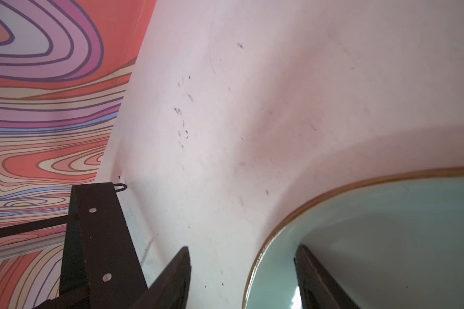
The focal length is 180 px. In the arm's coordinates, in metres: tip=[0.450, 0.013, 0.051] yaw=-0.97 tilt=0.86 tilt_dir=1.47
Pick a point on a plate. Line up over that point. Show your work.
Plate: at (402, 235)
Where the gripper would land: (273, 235)
Error right in the picture ≈ 0.067 m
Error up in the picture ≈ 0.017 m
Picture right, in the arm's axes = (cos(yaw), sin(yaw)) = (cos(-0.97), sin(-0.97)) = (0.565, -0.825)
Picture up, in the arm's axes = (-sin(yaw), cos(yaw)) = (0.825, 0.565)
Move = error right · picture right + error up · picture up = 0.067 · (0.565, -0.825) + 0.017 · (0.825, 0.565) = (0.052, -0.046) m
New position = tip + move = (0.450, 0.013) + (0.052, -0.046) = (0.502, -0.033) m
Length of the move = √(0.052² + (-0.046)²) = 0.069 m
Already lined up (within 0.02 m)? 0.069 ≥ 0.02, so no
